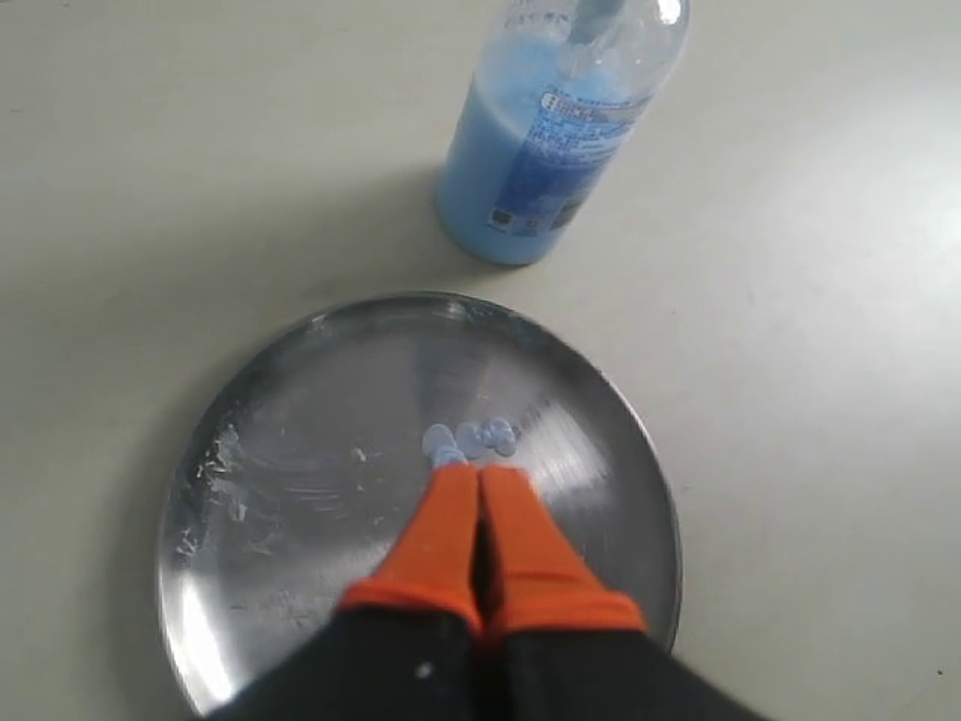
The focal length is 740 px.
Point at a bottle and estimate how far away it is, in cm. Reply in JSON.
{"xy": [548, 135], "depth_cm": 34.8}
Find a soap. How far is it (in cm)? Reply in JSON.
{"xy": [469, 439], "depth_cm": 40.1}
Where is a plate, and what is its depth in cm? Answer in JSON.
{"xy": [272, 512], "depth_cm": 36.2}
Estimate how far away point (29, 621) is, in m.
0.324
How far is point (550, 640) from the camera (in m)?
0.072
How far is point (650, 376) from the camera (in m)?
0.449
